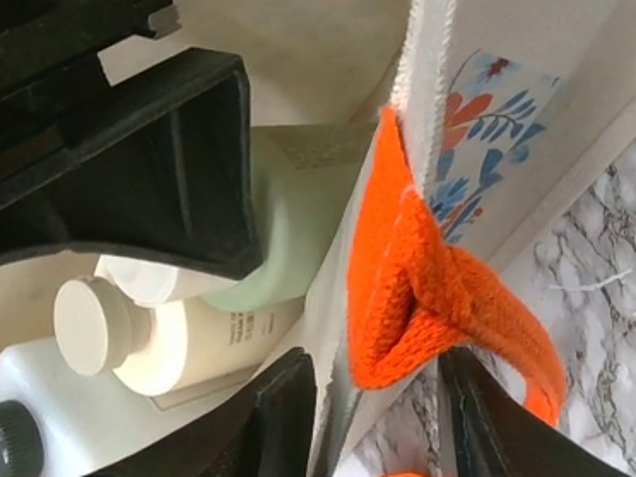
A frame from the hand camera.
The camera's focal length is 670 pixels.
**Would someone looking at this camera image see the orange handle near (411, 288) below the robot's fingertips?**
no

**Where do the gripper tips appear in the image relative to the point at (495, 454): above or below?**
above

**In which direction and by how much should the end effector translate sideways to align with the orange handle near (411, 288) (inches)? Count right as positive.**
+0.3

